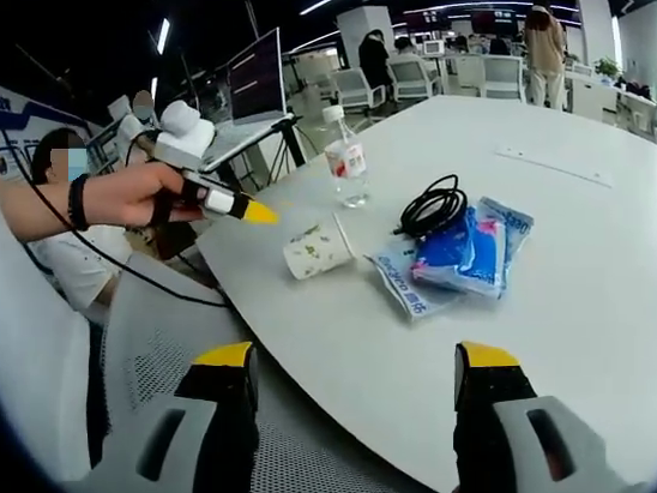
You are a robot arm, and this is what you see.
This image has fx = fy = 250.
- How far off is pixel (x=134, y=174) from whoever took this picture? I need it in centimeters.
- ~21.6 centimeters
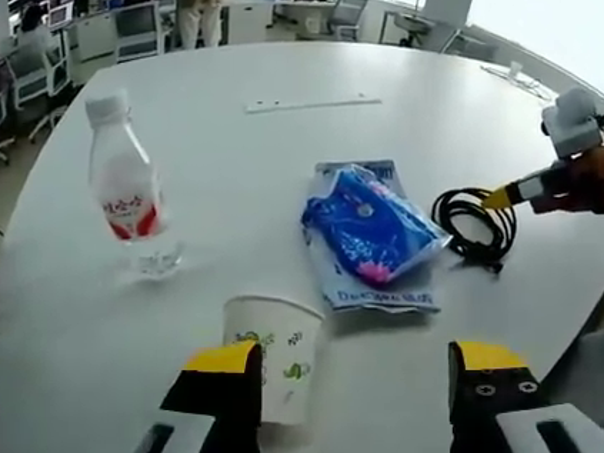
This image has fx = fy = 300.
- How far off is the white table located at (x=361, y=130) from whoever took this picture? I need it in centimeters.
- ~49.1 centimeters
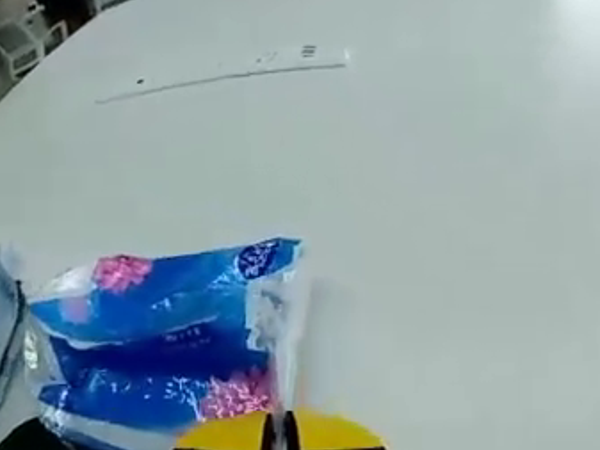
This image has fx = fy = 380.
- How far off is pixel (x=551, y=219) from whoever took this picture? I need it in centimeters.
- ~18.7 centimeters
